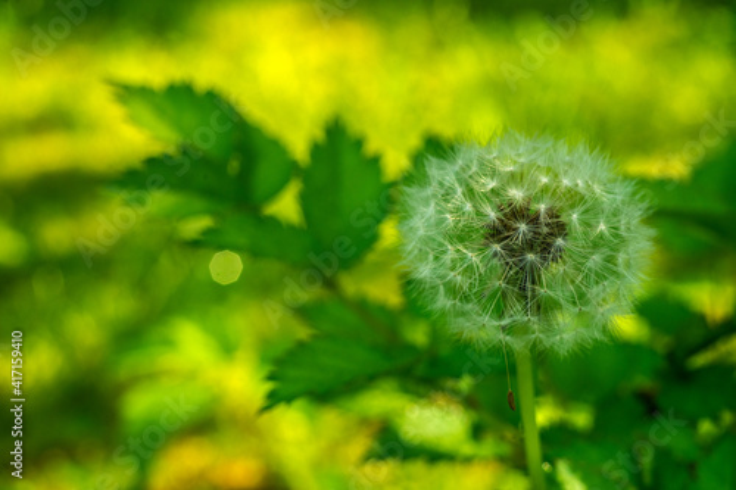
The z-distance from the camera to the serrated green leaf at pixel <206, 147> is 239 millimeters.
The estimated width of the serrated green leaf at pixel <206, 147> is 20 millimeters.
